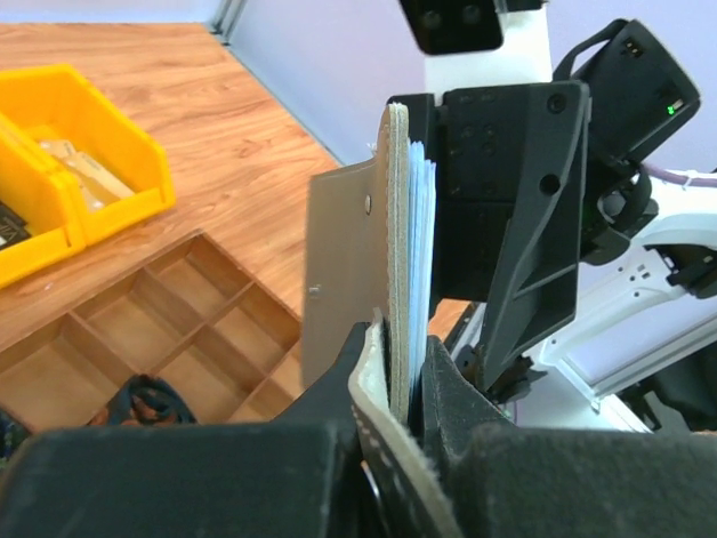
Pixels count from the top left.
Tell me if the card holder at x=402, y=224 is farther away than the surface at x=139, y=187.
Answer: no
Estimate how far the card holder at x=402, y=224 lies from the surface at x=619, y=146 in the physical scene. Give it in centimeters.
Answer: about 21 cm
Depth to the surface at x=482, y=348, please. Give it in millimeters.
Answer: about 163 mm
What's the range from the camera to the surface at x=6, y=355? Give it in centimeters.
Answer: about 41 cm
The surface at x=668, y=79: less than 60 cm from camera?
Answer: yes
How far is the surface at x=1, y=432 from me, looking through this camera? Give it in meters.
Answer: about 0.35 m
